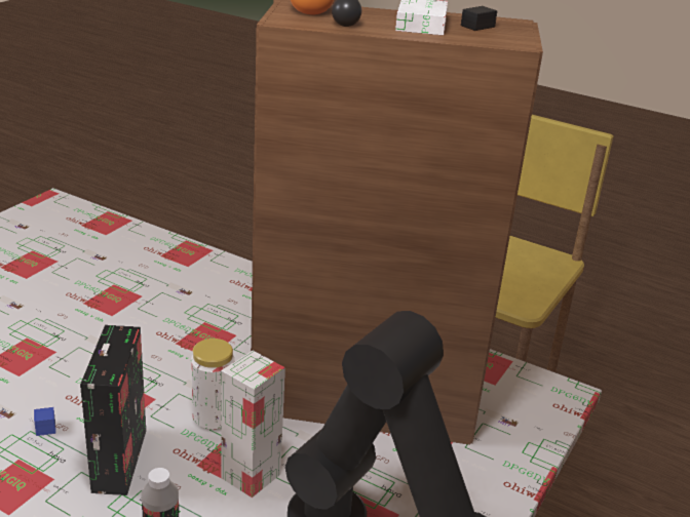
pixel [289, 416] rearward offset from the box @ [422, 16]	1.1ft.
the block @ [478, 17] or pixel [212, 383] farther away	Pixel [212, 383].
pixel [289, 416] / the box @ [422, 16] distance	2.4ft.
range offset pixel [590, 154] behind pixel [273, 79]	4.0ft.
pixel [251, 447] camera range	4.5ft.
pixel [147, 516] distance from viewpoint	4.3ft.
